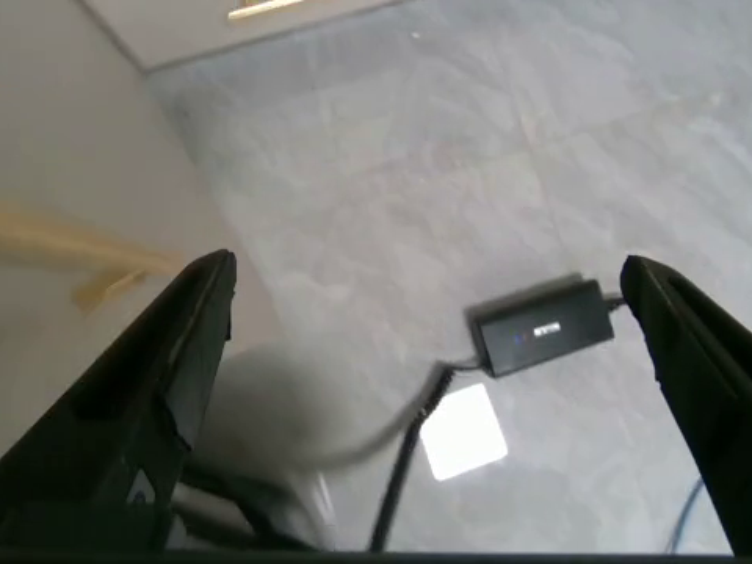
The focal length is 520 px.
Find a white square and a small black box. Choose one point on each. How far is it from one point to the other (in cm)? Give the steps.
White square: pixel (461, 431), depth ≈ 79.2 cm
Small black box: pixel (530, 328), depth ≈ 77.9 cm
Offset across the image ≈ 19.0 cm
Depth offset = 79.2 − 77.9 = 1.3 cm
Distance = √(offset across the image² + depth offset²) = √(19.0² + 1.3²) = 19.0 cm
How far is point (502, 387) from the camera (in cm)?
79.6
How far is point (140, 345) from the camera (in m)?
0.100
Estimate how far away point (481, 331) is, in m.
0.774
